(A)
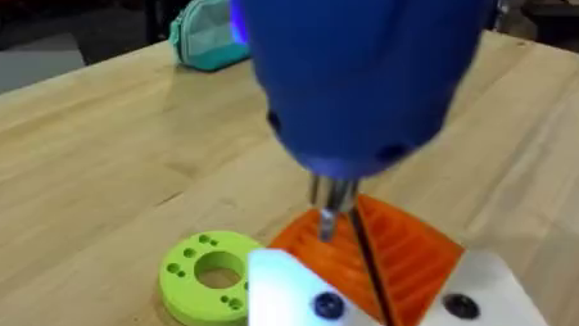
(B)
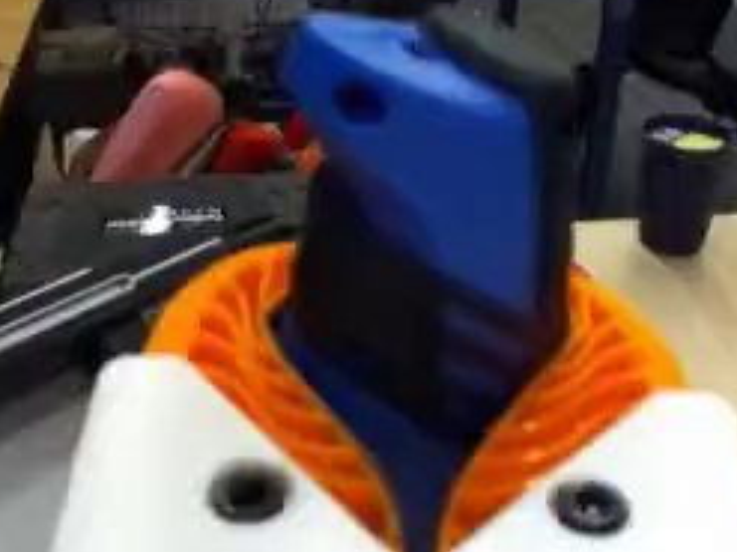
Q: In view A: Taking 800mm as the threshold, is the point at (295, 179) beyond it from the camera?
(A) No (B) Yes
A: (A) No
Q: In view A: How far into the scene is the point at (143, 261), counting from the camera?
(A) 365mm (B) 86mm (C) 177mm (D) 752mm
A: (A) 365mm
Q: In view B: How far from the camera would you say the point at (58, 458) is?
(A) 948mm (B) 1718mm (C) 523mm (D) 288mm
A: (D) 288mm
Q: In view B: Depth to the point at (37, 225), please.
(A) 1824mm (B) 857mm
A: (B) 857mm
